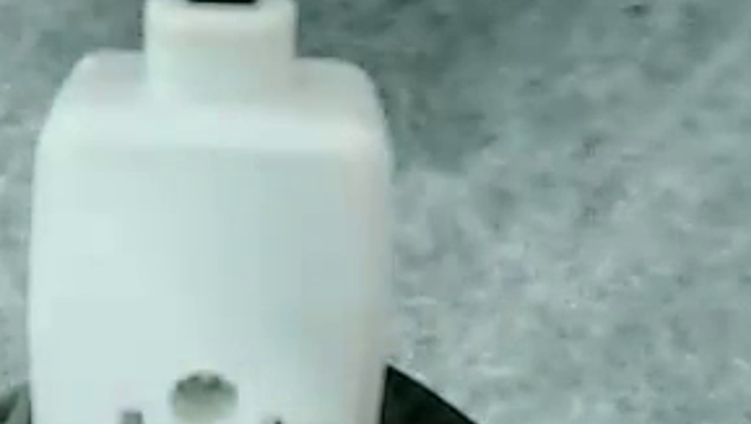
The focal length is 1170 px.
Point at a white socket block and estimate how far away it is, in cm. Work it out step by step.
Pixel: (209, 271)
Endpoints: (29, 294), (387, 306)
Span in the image = √((387 - 29)² + (306 - 294)²) = 358 px
Actual span ≈ 3.2 cm
Distance from the camera = focal length × actual span / span in the image = 1170 × 3.2 / 358 = 10.5 cm
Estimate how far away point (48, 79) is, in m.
0.16
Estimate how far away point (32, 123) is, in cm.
16.6
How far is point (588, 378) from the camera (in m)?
0.17
